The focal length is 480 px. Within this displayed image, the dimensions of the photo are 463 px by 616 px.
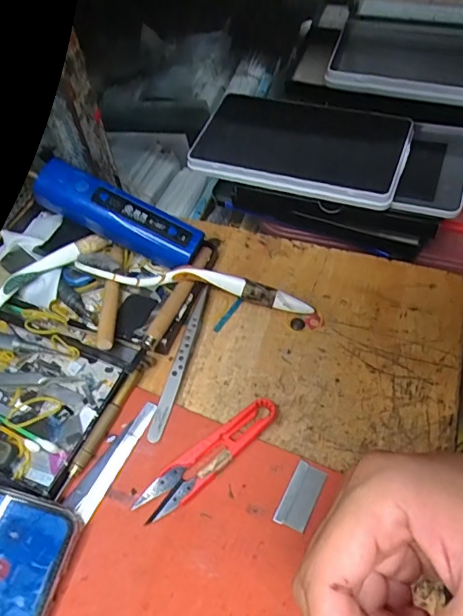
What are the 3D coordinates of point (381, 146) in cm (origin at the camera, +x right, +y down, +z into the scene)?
(12.4, -13.4, 40.0)

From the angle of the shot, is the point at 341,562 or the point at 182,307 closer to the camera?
the point at 341,562

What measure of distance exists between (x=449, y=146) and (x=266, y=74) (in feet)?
1.139

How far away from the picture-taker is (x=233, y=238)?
403 millimetres

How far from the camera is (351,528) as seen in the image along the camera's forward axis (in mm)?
175

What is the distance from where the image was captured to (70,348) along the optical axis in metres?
0.343

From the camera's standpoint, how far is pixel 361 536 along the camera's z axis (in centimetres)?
17.3

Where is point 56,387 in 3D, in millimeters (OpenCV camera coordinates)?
(-120, 55, 329)

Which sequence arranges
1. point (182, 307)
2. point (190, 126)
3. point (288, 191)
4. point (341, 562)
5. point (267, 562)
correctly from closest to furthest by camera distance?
point (341, 562), point (267, 562), point (182, 307), point (288, 191), point (190, 126)

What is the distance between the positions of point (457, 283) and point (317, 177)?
13.5 centimetres

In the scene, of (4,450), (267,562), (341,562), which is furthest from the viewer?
(4,450)

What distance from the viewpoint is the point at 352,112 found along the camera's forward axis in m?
0.413

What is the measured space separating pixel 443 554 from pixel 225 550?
0.132 m

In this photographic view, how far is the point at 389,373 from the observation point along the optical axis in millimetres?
329

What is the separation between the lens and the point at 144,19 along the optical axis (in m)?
0.689

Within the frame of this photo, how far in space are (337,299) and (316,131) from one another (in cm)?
15.4

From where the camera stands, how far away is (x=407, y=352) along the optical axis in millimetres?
337

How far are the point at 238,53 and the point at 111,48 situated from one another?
0.613 ft

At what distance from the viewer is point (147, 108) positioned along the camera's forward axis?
2.039 feet

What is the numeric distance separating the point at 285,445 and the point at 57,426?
0.484ft

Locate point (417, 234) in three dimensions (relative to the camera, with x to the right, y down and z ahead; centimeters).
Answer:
(15.1, -5.9, 39.1)

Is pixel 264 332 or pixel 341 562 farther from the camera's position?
pixel 264 332

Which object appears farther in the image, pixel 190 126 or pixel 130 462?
pixel 190 126
